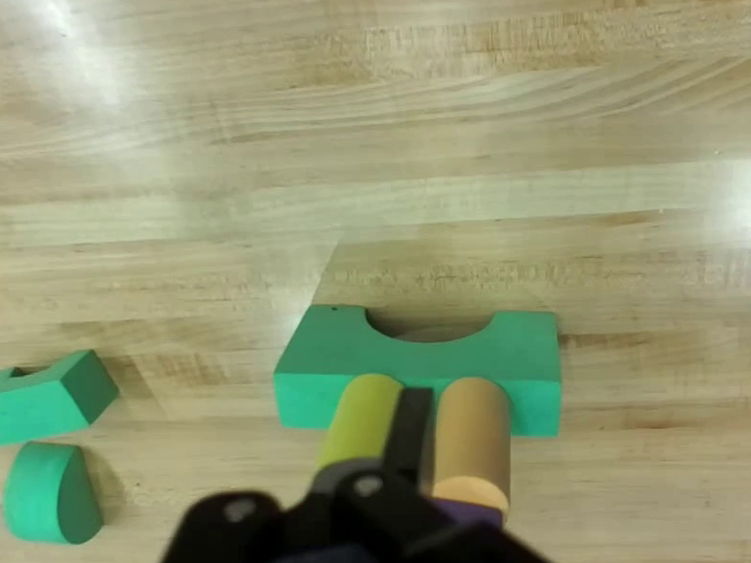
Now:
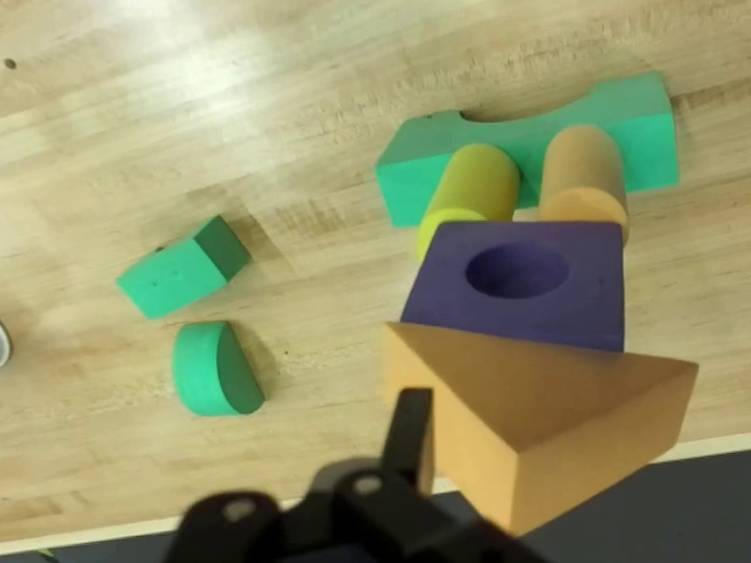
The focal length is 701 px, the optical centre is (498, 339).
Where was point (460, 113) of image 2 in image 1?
[365, 311]
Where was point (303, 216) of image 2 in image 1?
[185, 366]
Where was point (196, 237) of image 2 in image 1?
[62, 378]
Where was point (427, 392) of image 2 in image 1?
on the gripper
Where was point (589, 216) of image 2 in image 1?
[476, 500]
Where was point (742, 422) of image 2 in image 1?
out of view
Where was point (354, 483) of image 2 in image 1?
on the gripper
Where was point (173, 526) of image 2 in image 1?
out of view
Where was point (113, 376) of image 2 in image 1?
out of view
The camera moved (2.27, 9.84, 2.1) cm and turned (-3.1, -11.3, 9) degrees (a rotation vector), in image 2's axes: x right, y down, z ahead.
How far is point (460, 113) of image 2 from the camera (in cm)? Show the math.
Same point in image 1: (365, 311)
Lens distortion: small
With the camera's turn undone = (365, 311) rotated by (3.1, 11.3, -9) degrees = (498, 284)
Parallax in y = 284 - 113 = 171 px
Pixels from centre = 284 - 339 = -55 px
Depth = (focal length · move down - pixels from centre · move ahead) / parallax = (701 · 9.84 - (-55) · 2.1) / 171 = (6897.84 - (-115.5)) / 171 = 7013.34 / 171 = 41.0 cm
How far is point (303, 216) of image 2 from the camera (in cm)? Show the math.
Same point in image 1: (185, 366)
Lens distortion: small
With the camera's turn undone = (185, 366) rotated by (3.1, 11.3, -9) degrees = (344, 363)
Parallax in y = 363 - 216 = 147 px
Pixels from centre = 363 - 339 = 24 px
Depth = (focal length · move down - pixels from centre · move ahead) / parallax = (701 · 9.84 - 24 · 2.1) / 147 = (6897.84 - 50.4) / 147 = 6847.44 / 147 = 46.6 cm
